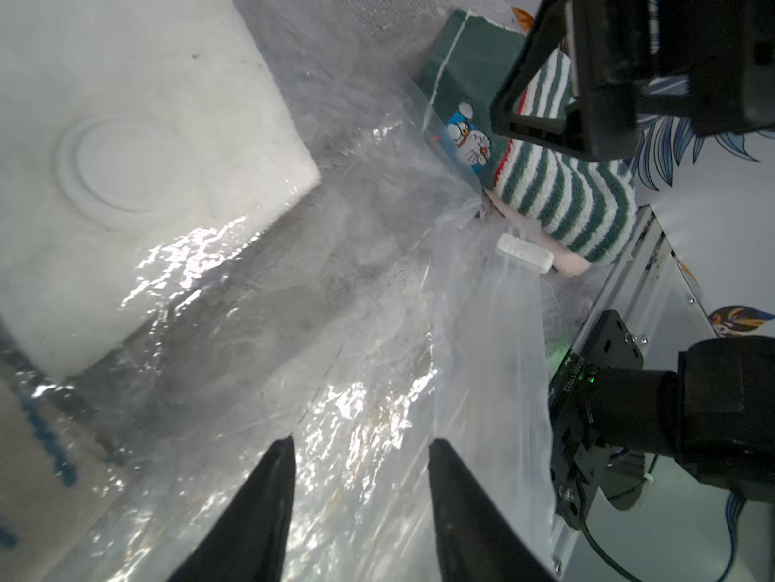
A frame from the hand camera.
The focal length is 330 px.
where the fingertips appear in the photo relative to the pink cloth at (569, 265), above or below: below
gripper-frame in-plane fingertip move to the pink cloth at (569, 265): right: 19.1 cm; down: 3.8 cm
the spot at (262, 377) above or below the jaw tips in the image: above
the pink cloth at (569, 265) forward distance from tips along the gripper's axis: 21.3 cm
